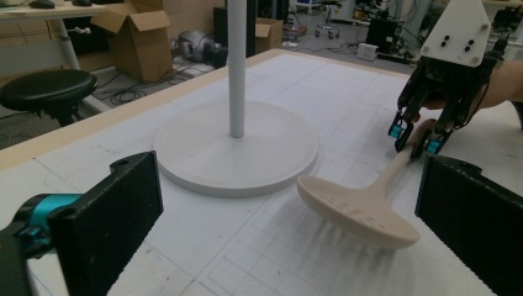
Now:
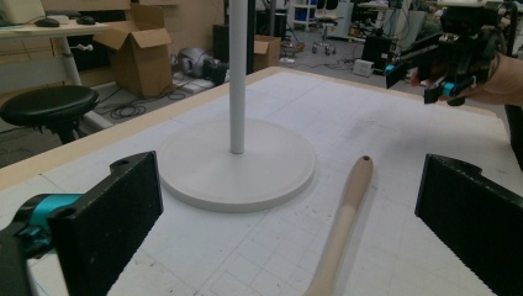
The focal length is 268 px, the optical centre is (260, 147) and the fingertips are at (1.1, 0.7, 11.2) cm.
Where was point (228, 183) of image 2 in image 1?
[228, 167]
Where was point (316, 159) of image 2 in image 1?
[319, 143]
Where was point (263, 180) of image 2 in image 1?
[264, 165]
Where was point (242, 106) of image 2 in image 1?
[242, 87]
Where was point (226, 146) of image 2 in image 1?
[225, 129]
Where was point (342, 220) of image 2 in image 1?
[346, 207]
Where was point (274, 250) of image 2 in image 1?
[275, 237]
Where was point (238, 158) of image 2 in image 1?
[238, 142]
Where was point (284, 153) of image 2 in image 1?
[286, 137]
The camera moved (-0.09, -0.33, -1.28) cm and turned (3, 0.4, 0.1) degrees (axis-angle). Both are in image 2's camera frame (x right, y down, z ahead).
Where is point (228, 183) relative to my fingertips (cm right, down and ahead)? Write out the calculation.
Same point in image 1: (228, 167)
Lens distortion: small
Without the rotation = (228, 167) rotated by (-3, -0.4, -0.1) degrees = (226, 181)
Disparity in x = 226 − 228 = -2 px, too small to triangulate
Depth by eye ≈ 29.8 cm
Right of the camera = (x − centre x) × depth ÷ focal length = (228 − 260) × 29.8 ÷ 268 = -3.6 cm
Down from the camera = (y − centre y) × depth ÷ focal length = (183 − 147) × 29.8 ÷ 268 = 4.0 cm
Offset = (right, down, depth) − fingertips = (-3.6, 4.0, 29.8) − (1.1, 0.7, 11.2) = (-4.7, 3.3, 18.6) cm
Is that point where the fingertips would close? no
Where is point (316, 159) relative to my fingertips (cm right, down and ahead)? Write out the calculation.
Same point in image 1: (319, 143)
Lens distortion: small
Without the rotation = (319, 143) rotated by (-3, -0.4, -0.1) degrees = (317, 157)
Disparity in y = 157 − 159 = -2 px, too small to triangulate
Depth by eye ≈ 37.3 cm
Right of the camera = (x − centre x) × depth ÷ focal length = (316 − 260) × 37.3 ÷ 268 = 7.8 cm
Down from the camera = (y − centre y) × depth ÷ focal length = (159 − 147) × 37.3 ÷ 268 = 1.7 cm
Offset = (right, down, depth) − fingertips = (7.8, 1.7, 37.3) − (1.1, 0.7, 11.2) = (6.7, 1.0, 26.1) cm
Is that point where the fingertips would close? no
